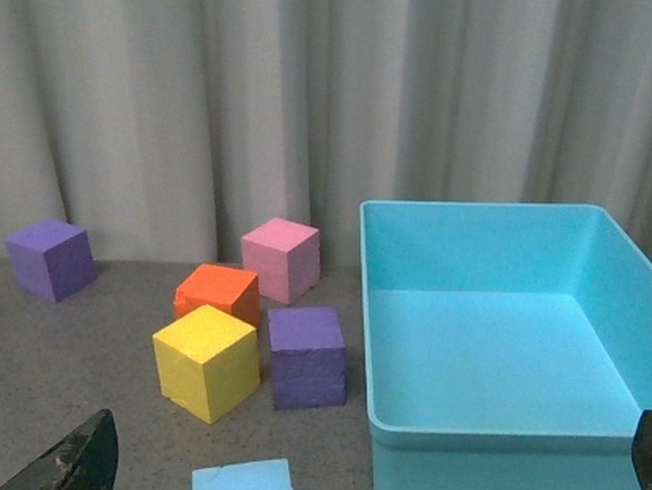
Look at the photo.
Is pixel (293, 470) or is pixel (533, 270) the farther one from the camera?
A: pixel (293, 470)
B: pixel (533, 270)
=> B
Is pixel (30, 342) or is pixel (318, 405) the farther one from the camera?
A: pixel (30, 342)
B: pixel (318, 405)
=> A
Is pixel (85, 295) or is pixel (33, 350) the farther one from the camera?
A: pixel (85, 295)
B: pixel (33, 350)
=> A
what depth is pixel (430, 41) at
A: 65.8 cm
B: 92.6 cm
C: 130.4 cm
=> A
